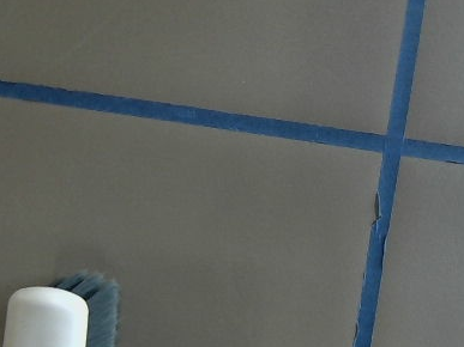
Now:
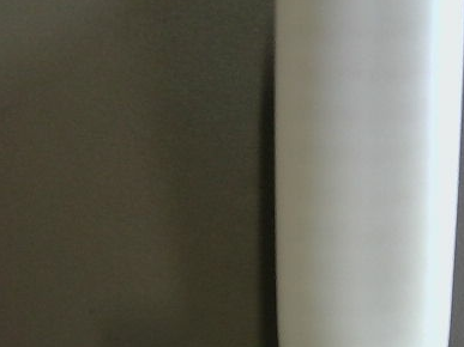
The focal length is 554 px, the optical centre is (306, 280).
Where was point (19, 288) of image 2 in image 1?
out of view
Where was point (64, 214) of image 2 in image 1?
out of view
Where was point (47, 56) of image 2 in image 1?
out of view
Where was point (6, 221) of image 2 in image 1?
out of view
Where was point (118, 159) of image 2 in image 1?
out of view
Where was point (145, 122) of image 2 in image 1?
out of view
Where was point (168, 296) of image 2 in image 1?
out of view
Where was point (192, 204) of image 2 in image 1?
out of view
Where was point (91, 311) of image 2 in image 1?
out of view
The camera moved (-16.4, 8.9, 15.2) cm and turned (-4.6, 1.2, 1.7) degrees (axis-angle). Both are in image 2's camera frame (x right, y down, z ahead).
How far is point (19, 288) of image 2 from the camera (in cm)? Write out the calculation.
In image 1: out of view, so can't triangulate
Depth by eye ~ 17.9 cm
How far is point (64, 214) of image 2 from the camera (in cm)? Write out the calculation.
In image 1: out of view, so can't triangulate
Depth by eye ~ 17.7 cm
